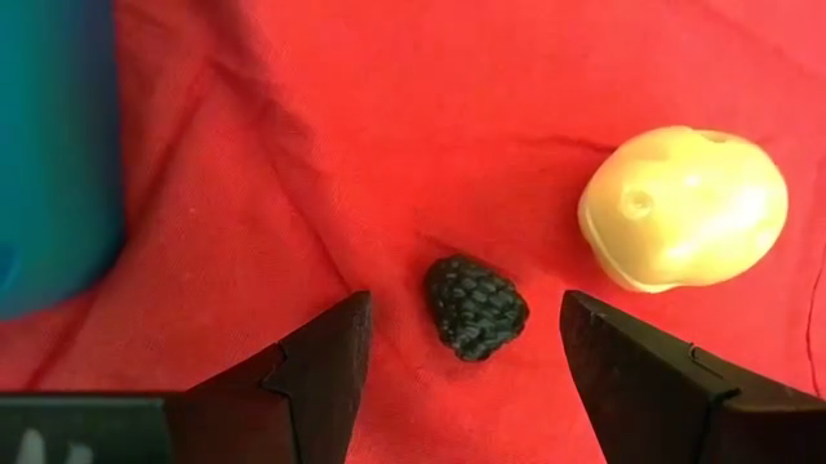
1. What distance separates the dark blackberry at (476, 306) from the camera?
11.3 cm
2. The dark blackberry at (476, 306) width?
2.4 cm
3. What depth does the camera see the potato at (683, 208) at?
10.3 cm
